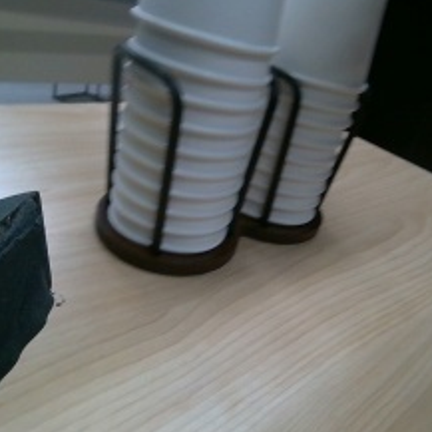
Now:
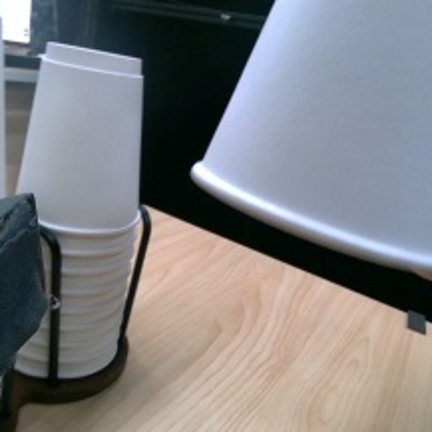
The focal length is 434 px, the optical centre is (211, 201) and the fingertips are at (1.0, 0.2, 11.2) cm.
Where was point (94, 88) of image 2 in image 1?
out of view
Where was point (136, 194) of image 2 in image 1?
[366, 66]
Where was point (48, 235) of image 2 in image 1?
[295, 83]
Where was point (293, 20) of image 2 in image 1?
out of view
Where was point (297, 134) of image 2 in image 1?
out of view
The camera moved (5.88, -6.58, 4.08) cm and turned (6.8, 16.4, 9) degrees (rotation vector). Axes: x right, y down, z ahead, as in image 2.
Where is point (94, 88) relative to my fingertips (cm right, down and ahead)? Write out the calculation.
In image 1: out of view, so can't triangulate
Depth by eye ≈ 25.4 cm
Right of the camera = (x - centre x) · depth / focal length = (94 - 211) · 25.4 / 434 = -6.8 cm
Down from the camera = (y - centre y) · depth / focal length = (88 - 201) · 25.4 / 434 = -6.6 cm
From the fingertips = (right, down, depth) - fingertips = (-6.8, -6.6, 25.4) - (1.0, 0.2, 11.2) = (-7.8, -6.8, 14.2) cm
If I closed now, would that point be between the fingertips? no
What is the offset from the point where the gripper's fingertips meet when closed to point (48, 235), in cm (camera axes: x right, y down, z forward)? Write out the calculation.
In image 1: (295, 83)
Lens distortion: small
Without the rotation = (295, 83) rotated by (-6.8, -16.4, -9) degrees = (155, 136)
Shift in x = 155 - 48 = 107 px
Pixels from centre = 155 - 211 = -56 px
Depth = (focal length · move right - pixels from centre · move ahead) / shift = (434 · 5.88 - (-56) · 4.08) / 107 = (2551.92 - (-228.48)) / 107 = 2780.4 / 107 = 26.0 cm
Right of the camera = (x - centre x) · depth / focal length = (48 - 211) · 26.0 / 434 = -9.8 cm
Down from the camera = (y - centre y) · depth / focal length = (235 - 201) · 26.0 / 434 = 2.0 cm
From the fingertips = (right, down, depth) - fingertips = (-9.8, 2.0, 26.0) - (1.0, 0.2, 11.2) = (-10.8, 1.8, 14.8) cm
If I closed now, would that point be between the fingertips? no
